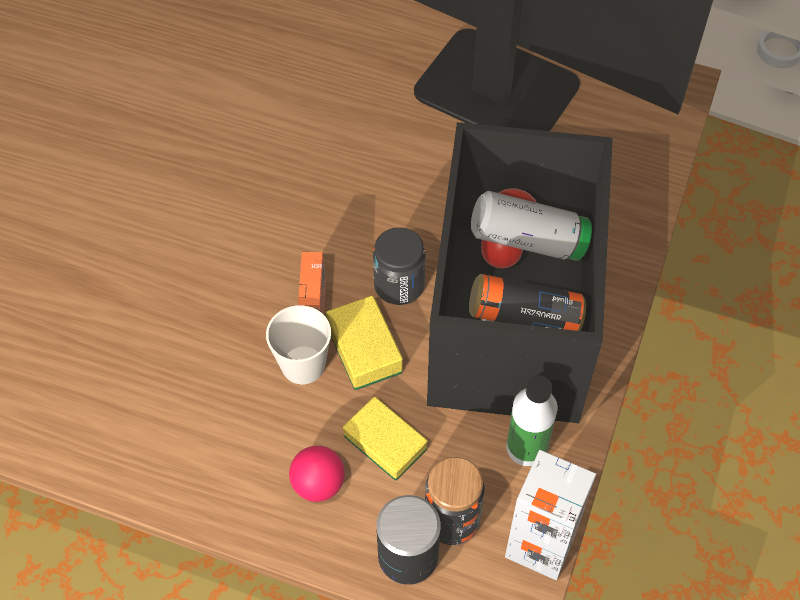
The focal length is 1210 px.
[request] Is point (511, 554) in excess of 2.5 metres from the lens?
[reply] No.
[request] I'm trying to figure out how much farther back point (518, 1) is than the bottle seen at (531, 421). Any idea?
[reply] 0.24 metres.
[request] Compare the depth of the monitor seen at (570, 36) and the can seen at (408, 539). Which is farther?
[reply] The monitor.
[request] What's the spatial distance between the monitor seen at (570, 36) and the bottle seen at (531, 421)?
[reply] 0.58 metres.
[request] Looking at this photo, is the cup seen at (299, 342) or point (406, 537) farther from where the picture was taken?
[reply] The cup seen at (299, 342).
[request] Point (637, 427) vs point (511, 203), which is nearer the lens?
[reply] Point (511, 203).
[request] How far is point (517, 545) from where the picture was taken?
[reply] 1.43 metres.
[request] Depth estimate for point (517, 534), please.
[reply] 1.40 metres.
